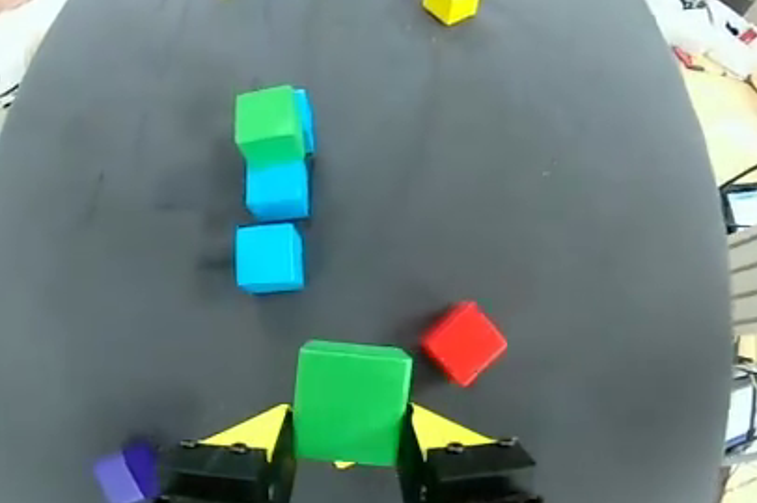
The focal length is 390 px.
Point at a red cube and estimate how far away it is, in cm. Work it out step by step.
Position in the image: (465, 343)
Opposite edges: (438, 368), (487, 319)
Span in pixels = sqrt((487 - 438)^2 + (368 - 319)^2) = 69 px
Real span: about 3.4 cm
Depth = focal length * real span / span in pixels = 390 * 3.4 / 69 = 19.2 cm
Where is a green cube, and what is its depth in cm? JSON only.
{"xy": [351, 401], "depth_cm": 9.8}
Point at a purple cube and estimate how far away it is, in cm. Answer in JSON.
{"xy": [123, 475], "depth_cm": 17.7}
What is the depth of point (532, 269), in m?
0.217
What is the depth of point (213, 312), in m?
0.224
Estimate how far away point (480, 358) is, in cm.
18.1
